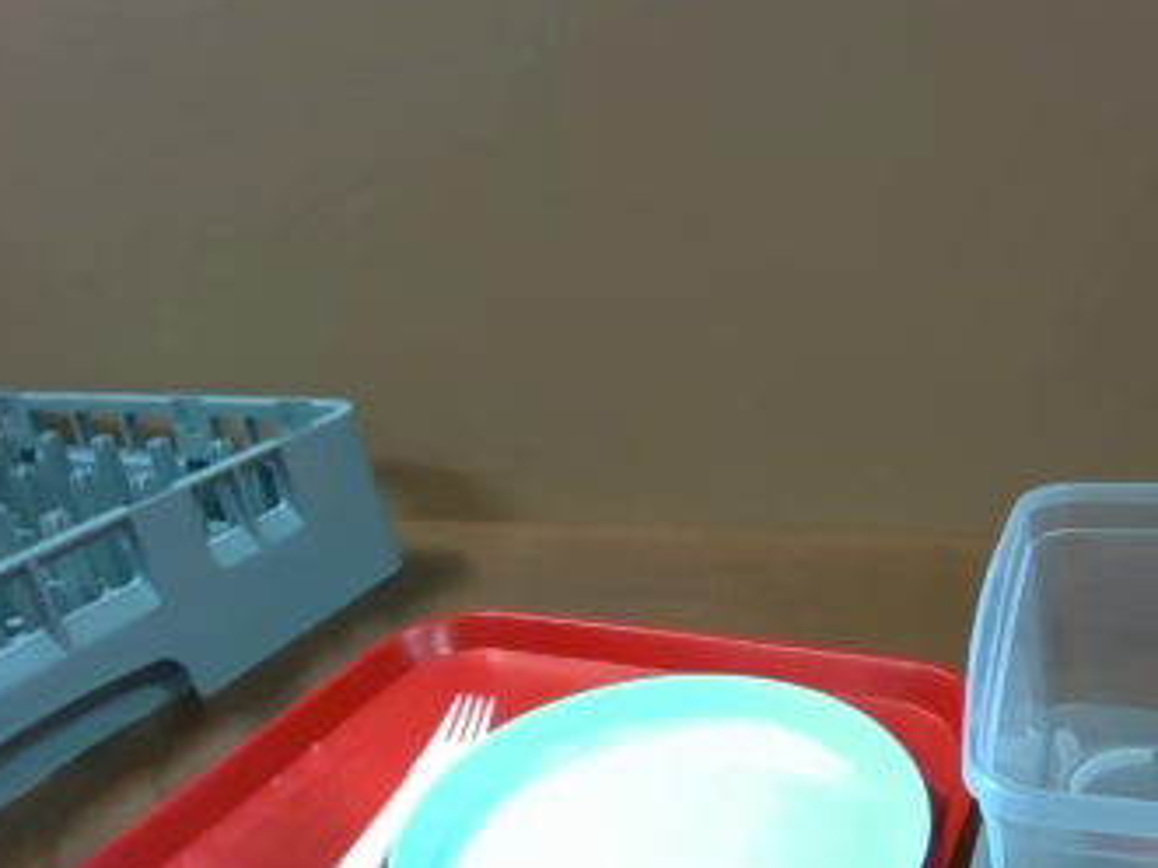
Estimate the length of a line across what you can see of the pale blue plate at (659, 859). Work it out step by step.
True span ≈ 17.9 cm
Edge pixels: (393, 861), (921, 861)
Span in pixels = 921 − 393 = 528 px
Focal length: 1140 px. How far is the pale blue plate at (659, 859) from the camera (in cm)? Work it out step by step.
Depth = focal length × true span / span in pixels = 1140 × 17.9 / 528 = 38.6 cm
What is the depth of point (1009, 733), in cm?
30.7
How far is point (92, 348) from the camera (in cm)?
77.9
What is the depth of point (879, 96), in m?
0.54
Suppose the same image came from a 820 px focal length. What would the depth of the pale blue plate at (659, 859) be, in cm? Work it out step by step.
Depth = focal length × true span / span in pixels = 820 × 17.9 / 528 = 27.8 cm
